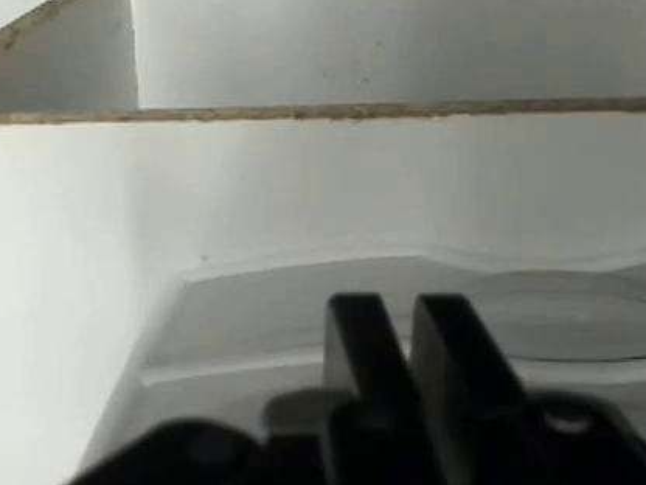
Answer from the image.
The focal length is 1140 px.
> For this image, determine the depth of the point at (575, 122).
Roughly 0.262 meters
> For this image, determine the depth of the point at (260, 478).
Roughly 0.119 meters
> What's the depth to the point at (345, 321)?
Roughly 0.157 meters
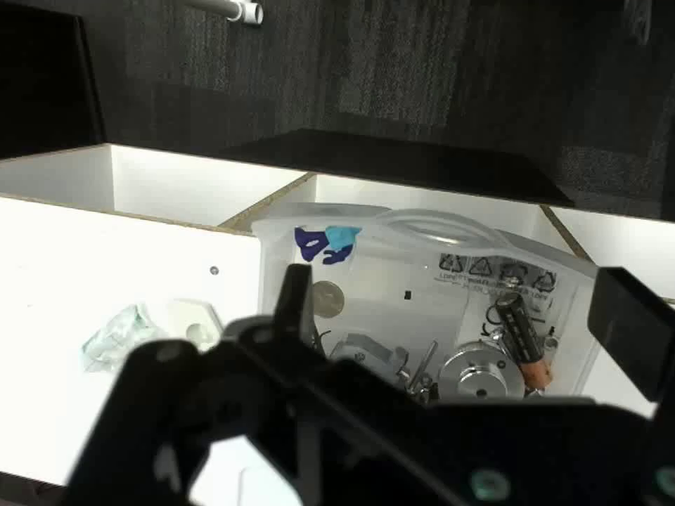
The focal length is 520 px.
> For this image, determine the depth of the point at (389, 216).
Roughly 0.228 meters
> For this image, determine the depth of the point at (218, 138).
Roughly 1.215 meters
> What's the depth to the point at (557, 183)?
Roughly 1.083 meters
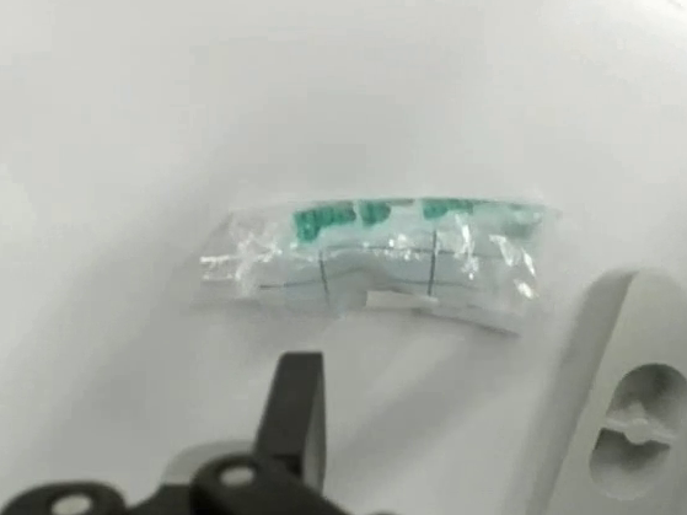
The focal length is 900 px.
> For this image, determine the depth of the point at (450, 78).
Roughly 0.242 meters
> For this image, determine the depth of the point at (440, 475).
Roughly 0.274 meters
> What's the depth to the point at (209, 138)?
Roughly 0.255 meters
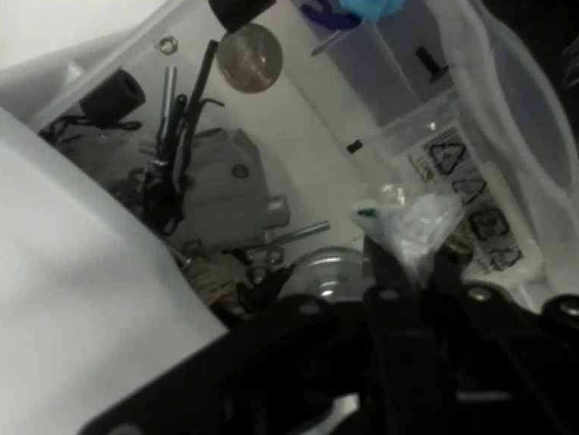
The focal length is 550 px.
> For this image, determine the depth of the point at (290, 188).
Roughly 0.192 meters
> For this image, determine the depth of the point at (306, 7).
Roughly 0.165 meters
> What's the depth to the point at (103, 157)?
Roughly 0.183 meters
